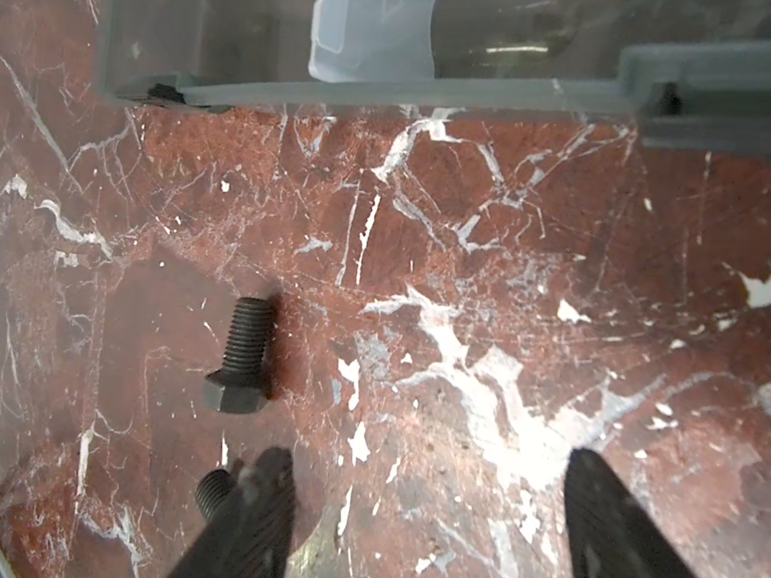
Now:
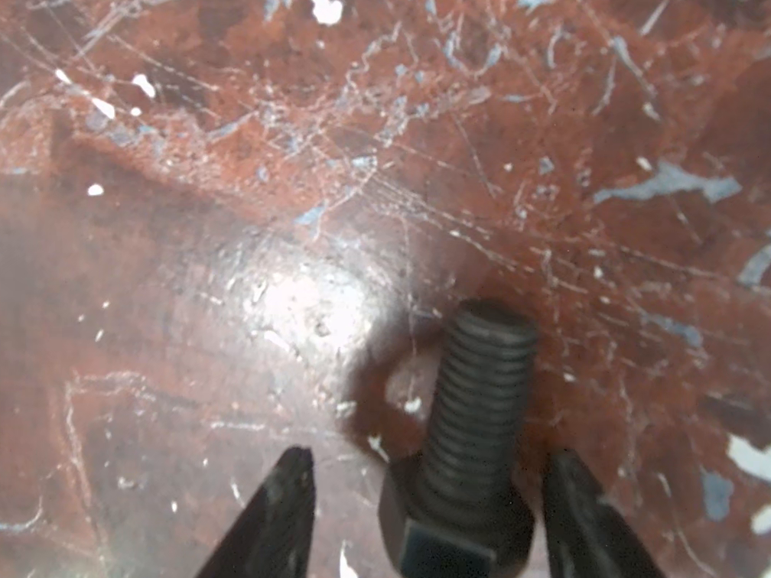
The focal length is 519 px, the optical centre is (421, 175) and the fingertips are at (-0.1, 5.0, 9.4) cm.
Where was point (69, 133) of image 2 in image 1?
[157, 241]
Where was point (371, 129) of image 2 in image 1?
[235, 231]
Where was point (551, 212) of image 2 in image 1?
[282, 260]
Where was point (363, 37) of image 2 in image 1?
[234, 196]
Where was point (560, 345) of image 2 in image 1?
[286, 319]
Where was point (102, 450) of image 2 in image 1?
[153, 387]
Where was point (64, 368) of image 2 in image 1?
[146, 347]
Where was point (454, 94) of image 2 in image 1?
[256, 215]
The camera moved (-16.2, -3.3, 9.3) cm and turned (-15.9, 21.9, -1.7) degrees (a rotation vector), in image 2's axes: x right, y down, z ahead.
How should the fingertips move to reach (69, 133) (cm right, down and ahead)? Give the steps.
Match in image 1: (157, 241)
Lens distortion: small
With the camera's turn undone = (157, 241) rotated by (15.9, -21.9, 1.7) degrees = (-177, 77)
Disparity in x = -177 - 69 = -246 px
Pixels from centre = -177 - 421 = -598 px
Depth = (focal length × move right - pixels from centre × move ahead) / disparity = (519 × (-16.2) - (-598) × 9.3) / (-246) = (-8407.8 - (-5561.4)) / (-246) = -2846.4 / (-246) = 11.6 cm
Right of the camera = (x - centre x) × depth / focal length = (69 - 421) × 11.6 / 519 = -7.9 cm
Down from the camera = (y - centre y) × depth / focal length = (133 - 175) × 11.6 / 519 = -0.9 cm
From the fingertips = (right, down, depth) - fingertips = (-7.9, -0.9, 11.6) - (-0.1, 5.0, 9.4) = (-7.8, -5.9, 2.2) cm
Would the fingertips close on that exact spot? no
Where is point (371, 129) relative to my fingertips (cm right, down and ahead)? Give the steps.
Match in image 1: (235, 231)
Lens distortion: small
With the camera's turn undone = (235, 231) rotated by (15.9, -21.9, 1.7) degrees = (-45, 69)
Disparity in x = -45 - 371 = -416 px
Pixels from centre = -45 - 421 = -466 px
Depth = (focal length × move right - pixels from centre × move ahead) / disparity = (519 × (-16.2) - (-466) × 9.3) / (-416) = (-8407.8 - (-4333.8)) / (-416) = -4074 / (-416) = 9.8 cm
Right of the camera = (x - centre x) × depth / focal length = (371 - 421) × 9.8 / 519 = -0.9 cm
Down from the camera = (y - centre y) × depth / focal length = (129 - 175) × 9.8 / 519 = -0.9 cm
From the fingertips = (right, down, depth) - fingertips = (-0.9, -0.9, 9.8) - (-0.1, 5.0, 9.4) = (-0.8, -5.9, 0.4) cm
Would the fingertips close on that exact spot? no
